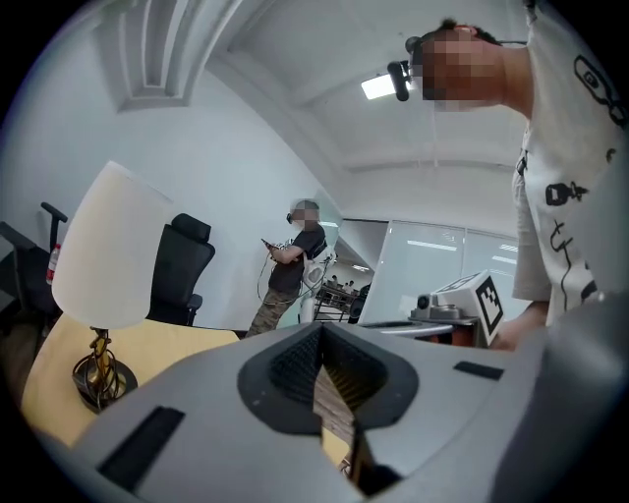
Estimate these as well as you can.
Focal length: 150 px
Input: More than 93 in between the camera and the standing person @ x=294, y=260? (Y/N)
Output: N
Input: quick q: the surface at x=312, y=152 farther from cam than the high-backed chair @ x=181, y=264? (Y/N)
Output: Y
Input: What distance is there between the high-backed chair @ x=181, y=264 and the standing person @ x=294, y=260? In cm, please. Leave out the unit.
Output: 91.2
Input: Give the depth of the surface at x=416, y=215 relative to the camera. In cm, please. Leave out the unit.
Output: 193.0
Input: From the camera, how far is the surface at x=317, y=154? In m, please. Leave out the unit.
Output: 2.139
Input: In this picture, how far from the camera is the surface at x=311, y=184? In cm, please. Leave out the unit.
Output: 202.6
